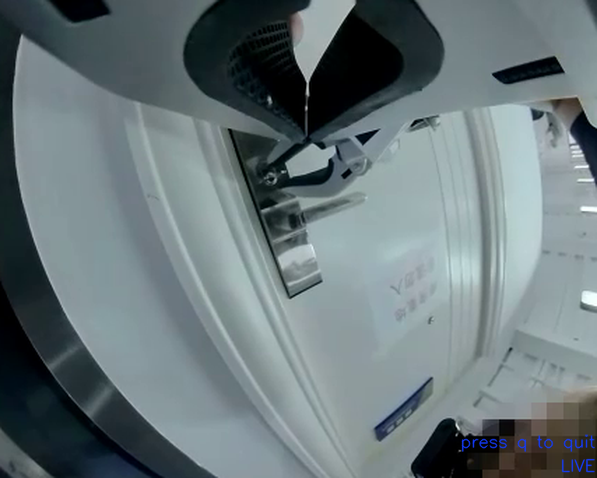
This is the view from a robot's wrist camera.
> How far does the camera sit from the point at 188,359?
About 271 mm.
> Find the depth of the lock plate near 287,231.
The depth is 334 mm.
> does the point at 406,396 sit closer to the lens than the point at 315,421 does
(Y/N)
N
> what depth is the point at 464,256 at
About 595 mm.
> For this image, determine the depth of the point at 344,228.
It's about 386 mm away.
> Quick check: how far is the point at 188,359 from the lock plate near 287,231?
Looks like 249 mm.
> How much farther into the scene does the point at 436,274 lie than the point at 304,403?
Looks like 192 mm.
